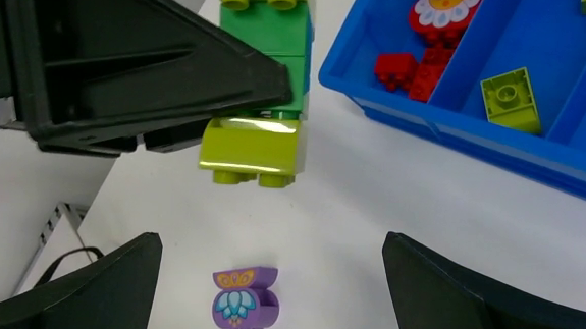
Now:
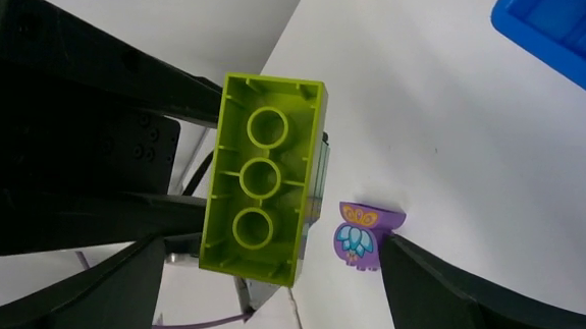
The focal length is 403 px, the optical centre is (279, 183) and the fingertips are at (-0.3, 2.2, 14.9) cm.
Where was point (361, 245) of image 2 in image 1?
[243, 307]
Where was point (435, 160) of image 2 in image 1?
[293, 215]
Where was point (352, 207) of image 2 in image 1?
[226, 273]
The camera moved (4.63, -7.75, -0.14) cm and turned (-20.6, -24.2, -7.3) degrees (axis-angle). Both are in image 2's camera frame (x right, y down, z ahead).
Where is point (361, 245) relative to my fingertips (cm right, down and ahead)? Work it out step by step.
Match in image 1: (243, 307)
Lens distortion: small
Without the rotation = (243, 307) rotated by (20.6, 24.2, 7.3) degrees = (411, 165)
Disparity in y = 165 - 245 = -80 px
Pixels from centre = 165 - 183 = -18 px
Depth = (focal length · move down - pixels from centre · move ahead) / disparity = (403 · (-7.75) - (-18) · (-0.14)) / (-80) = (-3123.25 - 2.52) / (-80) = -3125.77 / (-80) = 39.1 cm
Right of the camera = (x - centre x) · depth / focal length = (361 - 279) · 39.1 / 403 = 8.0 cm
Down from the camera = (y - centre y) · depth / focal length = (245 - 183) · 39.1 / 403 = 6.0 cm
Offset = (right, down, depth) - fingertips = (8.0, 6.0, 39.1) - (-0.3, 2.2, 14.9) = (8.3, 3.8, 24.2) cm
Would the fingertips close on that exact spot? no
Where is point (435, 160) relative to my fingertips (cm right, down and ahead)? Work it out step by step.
Match in image 1: (293, 215)
Lens distortion: small
Without the rotation = (293, 215) rotated by (20.6, 24.2, 7.3) degrees = (488, 74)
Disparity in y = 74 - 160 = -86 px
Pixels from centre = 74 - 183 = -109 px
Depth = (focal length · move down - pixels from centre · move ahead) / disparity = (403 · (-7.75) - (-109) · (-0.14)) / (-86) = (-3123.25 - 15.26) / (-86) = -3138.51 / (-86) = 36.5 cm
Right of the camera = (x - centre x) · depth / focal length = (435 - 279) · 36.5 / 403 = 14.1 cm
Down from the camera = (y - centre y) · depth / focal length = (160 - 183) · 36.5 / 403 = -2.1 cm
Offset = (right, down, depth) - fingertips = (14.1, -2.1, 36.5) - (-0.3, 2.2, 14.9) = (14.4, -4.3, 21.6) cm
Would the fingertips close on that exact spot? no
